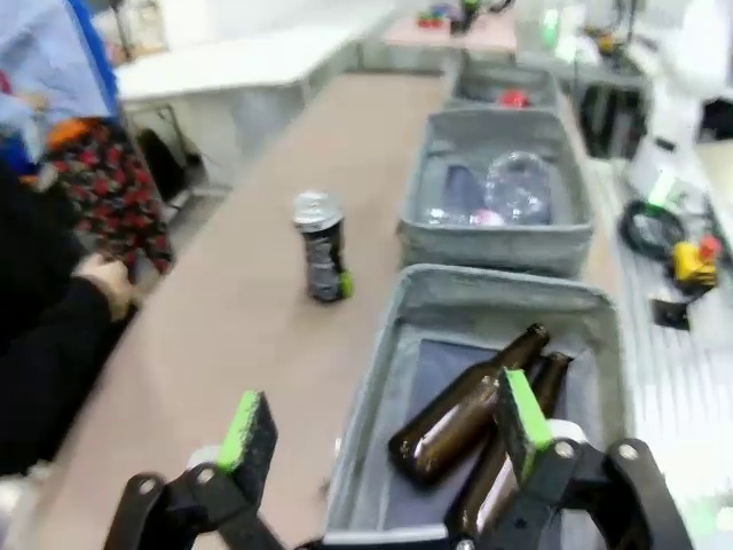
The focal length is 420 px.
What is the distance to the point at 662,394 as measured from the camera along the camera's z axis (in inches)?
19.18

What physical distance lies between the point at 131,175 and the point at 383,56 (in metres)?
2.477

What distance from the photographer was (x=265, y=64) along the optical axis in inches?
47.92

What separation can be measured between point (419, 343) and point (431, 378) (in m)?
0.041

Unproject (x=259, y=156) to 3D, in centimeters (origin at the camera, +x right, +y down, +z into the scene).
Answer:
(-59.9, -67.6, 214.0)

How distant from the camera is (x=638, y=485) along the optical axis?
71 millimetres

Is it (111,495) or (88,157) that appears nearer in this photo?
(111,495)

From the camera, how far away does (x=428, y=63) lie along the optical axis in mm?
3052

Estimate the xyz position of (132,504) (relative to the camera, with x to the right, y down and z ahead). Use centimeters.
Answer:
(-5.6, 5.3, 7.7)

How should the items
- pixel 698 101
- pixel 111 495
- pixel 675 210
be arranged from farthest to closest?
pixel 675 210 → pixel 698 101 → pixel 111 495

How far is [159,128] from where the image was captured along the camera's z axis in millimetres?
2152

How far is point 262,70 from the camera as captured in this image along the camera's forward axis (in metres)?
1.175

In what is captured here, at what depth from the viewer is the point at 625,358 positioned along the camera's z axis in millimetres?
309

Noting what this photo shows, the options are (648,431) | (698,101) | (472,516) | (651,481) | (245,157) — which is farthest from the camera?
(245,157)

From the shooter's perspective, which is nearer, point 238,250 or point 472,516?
point 472,516

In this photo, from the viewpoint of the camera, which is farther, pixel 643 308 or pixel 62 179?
pixel 62 179

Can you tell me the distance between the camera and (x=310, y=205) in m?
0.405

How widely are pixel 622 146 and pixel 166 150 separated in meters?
2.446

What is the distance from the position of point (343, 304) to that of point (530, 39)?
1.983m

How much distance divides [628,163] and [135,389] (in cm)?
111.5

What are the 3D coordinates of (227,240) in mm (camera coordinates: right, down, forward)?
(-206, -59, 578)

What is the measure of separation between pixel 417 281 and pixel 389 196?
24.9cm

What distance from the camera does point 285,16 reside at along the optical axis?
6.636 feet
